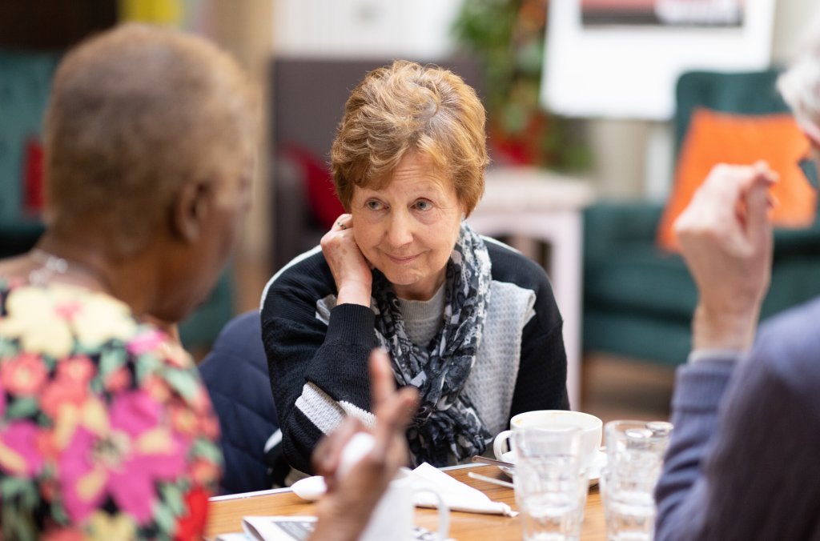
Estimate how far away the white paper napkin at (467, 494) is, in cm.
258.1
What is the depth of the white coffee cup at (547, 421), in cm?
264.5
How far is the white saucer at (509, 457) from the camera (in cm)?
267.0
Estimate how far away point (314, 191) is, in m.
5.88
